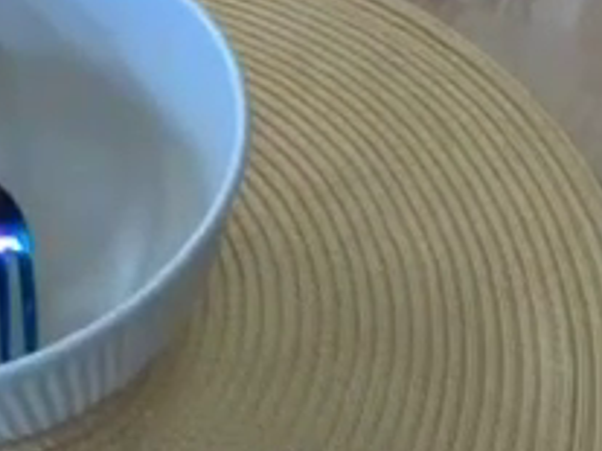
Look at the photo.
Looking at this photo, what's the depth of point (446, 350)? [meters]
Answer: 0.269m
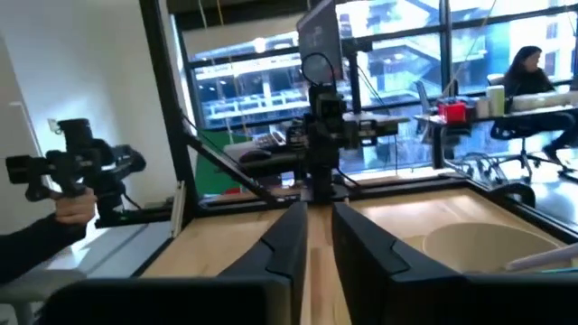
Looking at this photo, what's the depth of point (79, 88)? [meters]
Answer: 2.760m
